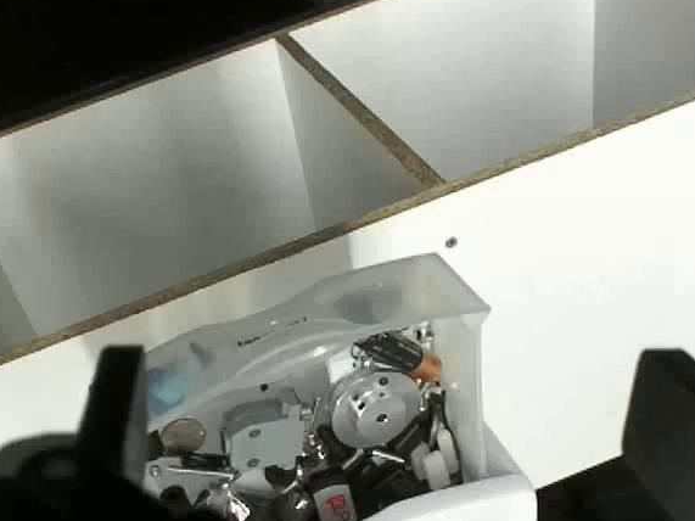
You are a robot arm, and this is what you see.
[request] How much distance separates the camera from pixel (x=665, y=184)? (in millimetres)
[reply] 587mm
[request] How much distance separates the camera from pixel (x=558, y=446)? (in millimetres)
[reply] 698mm
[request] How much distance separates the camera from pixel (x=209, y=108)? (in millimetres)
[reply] 759mm
